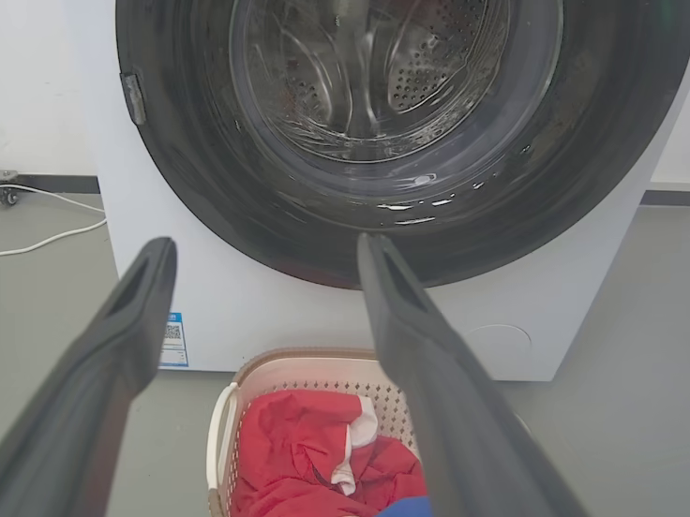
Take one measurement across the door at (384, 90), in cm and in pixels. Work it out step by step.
Actual span ≈ 48.3 cm
Edges: (124, 90), (676, 90)
Span in the image = 676 - 124 = 552 px
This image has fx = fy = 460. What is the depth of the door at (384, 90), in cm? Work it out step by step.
Distance from the camera = focal length * actual span / span in the image = 460 * 48.3 / 552 = 40.2 cm
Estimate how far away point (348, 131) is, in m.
0.52
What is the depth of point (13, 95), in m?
1.07
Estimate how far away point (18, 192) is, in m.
1.18
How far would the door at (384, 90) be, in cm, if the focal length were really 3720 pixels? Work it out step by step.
Distance from the camera = focal length * actual span / span in the image = 3720 * 48.3 / 552 = 325.5 cm
